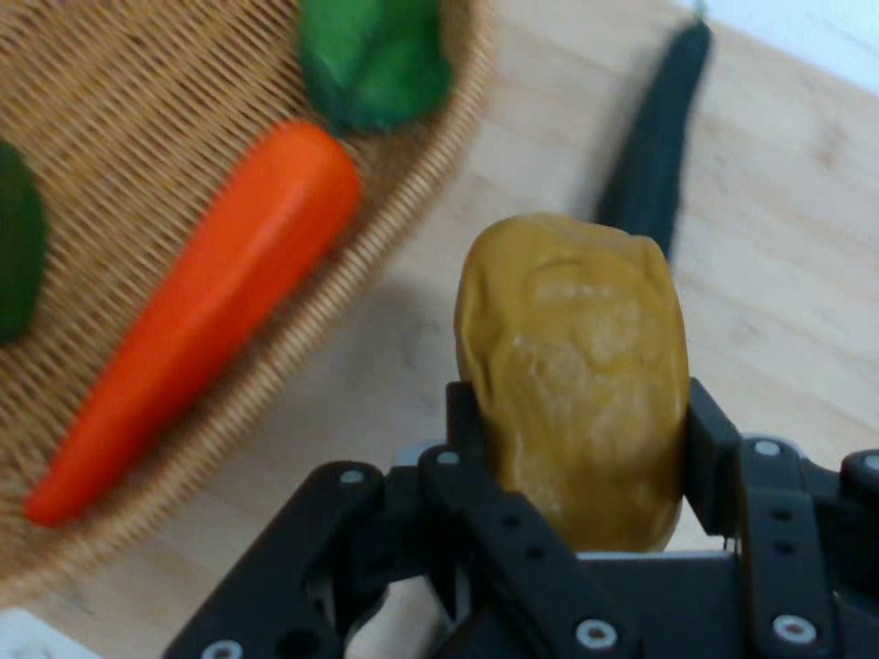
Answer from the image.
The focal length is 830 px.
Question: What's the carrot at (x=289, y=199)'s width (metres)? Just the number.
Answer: 0.036

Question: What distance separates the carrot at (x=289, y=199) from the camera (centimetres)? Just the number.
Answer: 30.4

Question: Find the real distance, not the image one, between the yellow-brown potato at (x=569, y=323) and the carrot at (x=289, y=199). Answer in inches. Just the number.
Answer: 6.3

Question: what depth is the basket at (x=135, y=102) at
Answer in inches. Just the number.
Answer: 14.1

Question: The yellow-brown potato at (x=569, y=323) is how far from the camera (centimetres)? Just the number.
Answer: 17.4

